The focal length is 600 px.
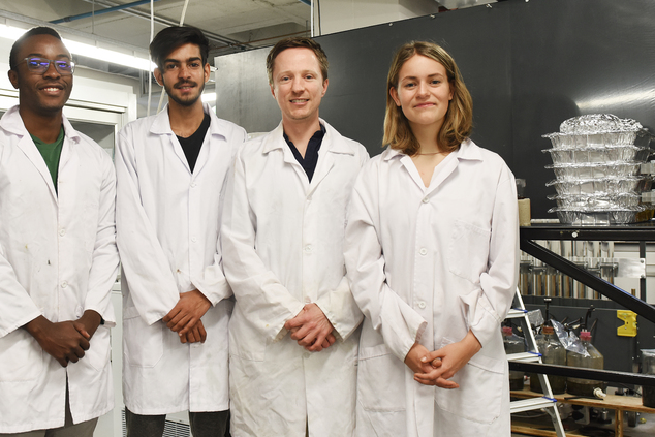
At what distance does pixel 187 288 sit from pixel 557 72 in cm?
175

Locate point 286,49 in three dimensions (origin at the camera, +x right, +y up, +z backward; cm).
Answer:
(-12, 50, -181)

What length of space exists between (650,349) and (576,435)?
66 cm

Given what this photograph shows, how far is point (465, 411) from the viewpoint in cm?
153

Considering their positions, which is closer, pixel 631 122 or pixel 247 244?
pixel 247 244

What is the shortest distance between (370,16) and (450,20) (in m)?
1.77

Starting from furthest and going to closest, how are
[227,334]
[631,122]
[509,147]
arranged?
[509,147]
[631,122]
[227,334]

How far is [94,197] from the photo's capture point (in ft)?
5.89

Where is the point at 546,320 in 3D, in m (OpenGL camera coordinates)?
(1.39, -0.65, -3.85)

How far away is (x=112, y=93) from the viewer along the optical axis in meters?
4.50

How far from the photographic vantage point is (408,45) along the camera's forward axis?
1.67 metres

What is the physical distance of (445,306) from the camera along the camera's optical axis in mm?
1561

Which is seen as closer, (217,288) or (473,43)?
(217,288)

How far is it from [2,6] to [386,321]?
5.15 meters

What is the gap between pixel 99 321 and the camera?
5.66 feet

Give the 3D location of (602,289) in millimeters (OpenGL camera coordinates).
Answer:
(874, -227, -1927)

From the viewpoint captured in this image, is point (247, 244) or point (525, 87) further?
point (525, 87)

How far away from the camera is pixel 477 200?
158cm

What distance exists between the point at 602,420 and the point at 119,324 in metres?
3.00

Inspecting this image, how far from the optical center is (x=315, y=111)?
1838 mm

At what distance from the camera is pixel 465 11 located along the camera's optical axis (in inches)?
110

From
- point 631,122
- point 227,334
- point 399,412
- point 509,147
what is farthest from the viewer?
point 509,147

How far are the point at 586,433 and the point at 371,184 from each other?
9.15 feet
